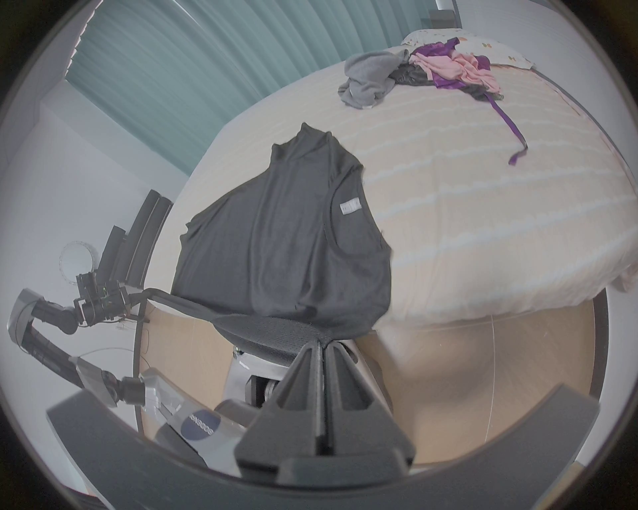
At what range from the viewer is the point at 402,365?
46.9 centimetres

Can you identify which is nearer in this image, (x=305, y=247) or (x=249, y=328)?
(x=249, y=328)

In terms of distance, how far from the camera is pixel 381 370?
0.474 m

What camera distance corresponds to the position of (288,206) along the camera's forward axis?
32.6 cm

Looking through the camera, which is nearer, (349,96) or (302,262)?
(302,262)

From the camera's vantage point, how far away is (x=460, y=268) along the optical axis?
172 mm

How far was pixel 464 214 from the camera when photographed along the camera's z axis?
18.5 cm

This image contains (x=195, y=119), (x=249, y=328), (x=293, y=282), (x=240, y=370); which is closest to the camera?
(x=249, y=328)

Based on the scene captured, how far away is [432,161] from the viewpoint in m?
0.231

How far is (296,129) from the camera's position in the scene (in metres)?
0.464

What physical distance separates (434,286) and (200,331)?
130.2 centimetres

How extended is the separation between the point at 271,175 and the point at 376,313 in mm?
380

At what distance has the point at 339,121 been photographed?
0.386 m

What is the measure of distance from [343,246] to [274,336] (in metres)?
0.155

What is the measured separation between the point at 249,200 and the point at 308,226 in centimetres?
21.5

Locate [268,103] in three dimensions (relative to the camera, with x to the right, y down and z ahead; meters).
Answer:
(-0.310, -0.945, 0.830)

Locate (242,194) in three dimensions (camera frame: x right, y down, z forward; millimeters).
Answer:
(-208, -163, 430)

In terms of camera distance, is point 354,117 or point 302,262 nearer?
point 302,262

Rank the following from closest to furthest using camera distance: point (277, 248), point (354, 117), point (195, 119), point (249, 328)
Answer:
point (249, 328), point (277, 248), point (354, 117), point (195, 119)

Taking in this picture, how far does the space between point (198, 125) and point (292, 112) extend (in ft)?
5.724

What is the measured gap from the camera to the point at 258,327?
0.469 feet

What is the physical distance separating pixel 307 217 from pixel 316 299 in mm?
141

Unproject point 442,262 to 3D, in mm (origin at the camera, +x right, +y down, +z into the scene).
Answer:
(152, 9, 182)
